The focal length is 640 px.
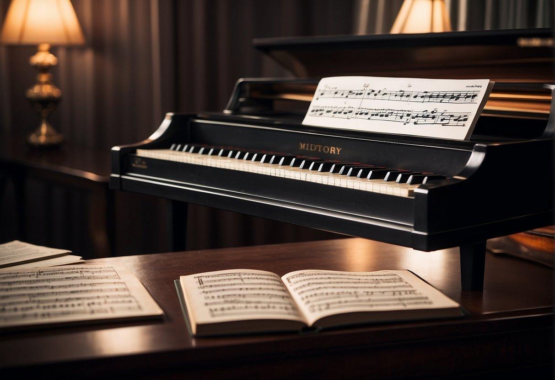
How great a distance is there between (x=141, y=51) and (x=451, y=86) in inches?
102

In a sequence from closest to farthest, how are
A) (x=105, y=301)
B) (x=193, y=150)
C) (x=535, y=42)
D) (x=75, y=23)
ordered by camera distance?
(x=105, y=301) < (x=535, y=42) < (x=193, y=150) < (x=75, y=23)

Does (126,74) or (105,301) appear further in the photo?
(126,74)

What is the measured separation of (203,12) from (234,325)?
3024mm

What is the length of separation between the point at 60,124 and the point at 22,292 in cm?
286

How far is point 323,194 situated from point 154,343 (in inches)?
28.1

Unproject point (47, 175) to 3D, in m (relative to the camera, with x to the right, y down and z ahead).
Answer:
(-1.08, -0.07, 3.01)

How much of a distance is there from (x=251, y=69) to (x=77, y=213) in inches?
56.2

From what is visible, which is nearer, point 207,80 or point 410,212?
point 410,212

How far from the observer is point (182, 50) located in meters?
3.95

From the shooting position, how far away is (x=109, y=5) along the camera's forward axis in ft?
12.6

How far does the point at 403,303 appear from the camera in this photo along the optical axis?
4.37 ft

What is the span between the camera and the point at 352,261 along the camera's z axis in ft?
6.07

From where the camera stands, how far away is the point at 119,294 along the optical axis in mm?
1393

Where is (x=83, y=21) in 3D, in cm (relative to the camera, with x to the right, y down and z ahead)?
(-116, -101, 382)

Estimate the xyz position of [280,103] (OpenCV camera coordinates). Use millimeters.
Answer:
(13, -396, 2926)

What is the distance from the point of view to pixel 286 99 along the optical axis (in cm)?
254

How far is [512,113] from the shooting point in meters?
1.88

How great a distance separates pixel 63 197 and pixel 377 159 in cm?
268

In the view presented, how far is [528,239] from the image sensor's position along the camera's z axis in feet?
6.33

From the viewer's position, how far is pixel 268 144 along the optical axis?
7.10 feet

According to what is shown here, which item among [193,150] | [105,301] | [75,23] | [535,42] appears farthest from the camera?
[75,23]
